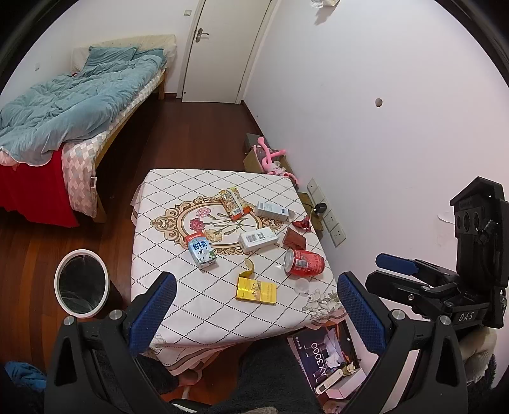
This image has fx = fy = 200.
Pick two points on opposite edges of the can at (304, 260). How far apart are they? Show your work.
Physical size ≈ 7.2 cm
Opposite edges: (303, 276), (305, 250)
Apparent size = √((305 - 303)² + (276 - 250)²) = 26 px
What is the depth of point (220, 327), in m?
0.388
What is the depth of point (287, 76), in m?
1.390
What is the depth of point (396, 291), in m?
0.106
